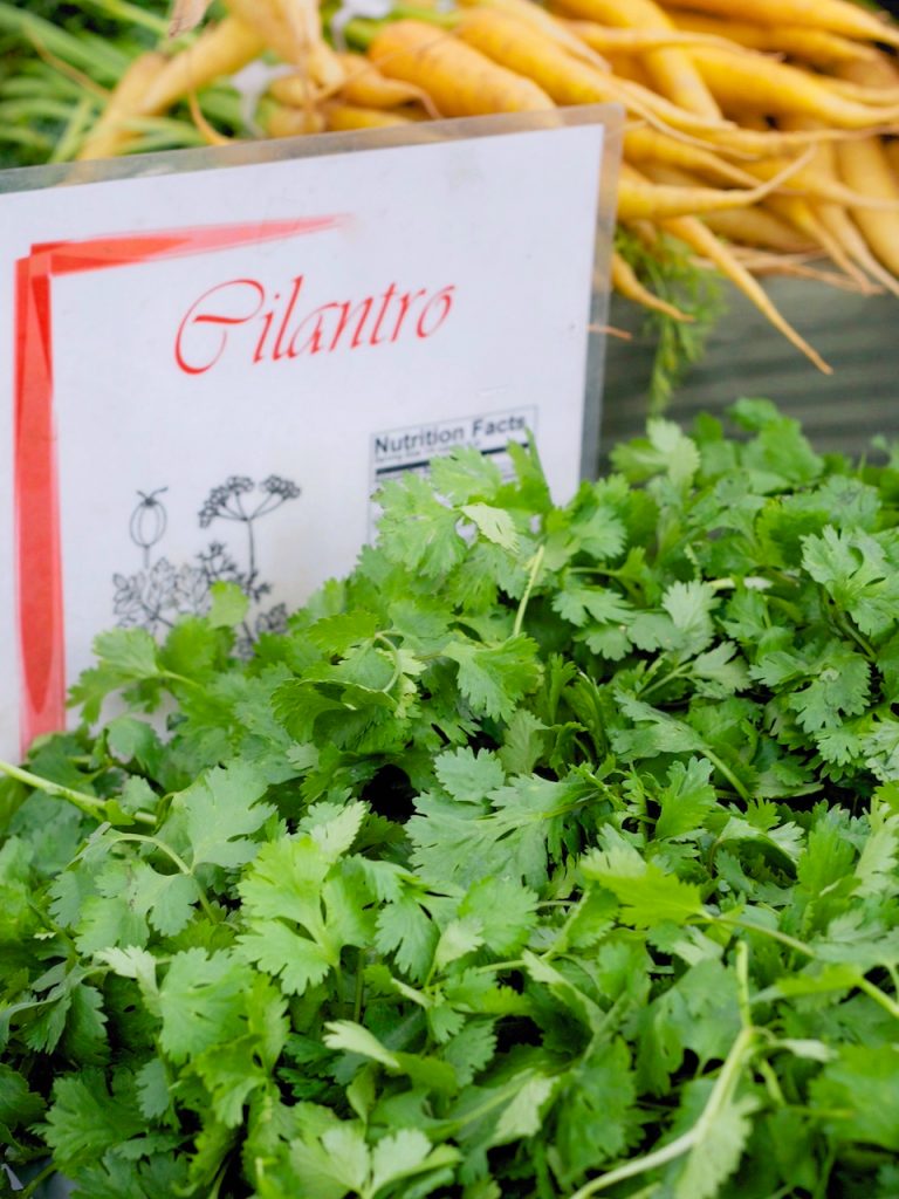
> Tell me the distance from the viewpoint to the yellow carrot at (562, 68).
~84.5cm
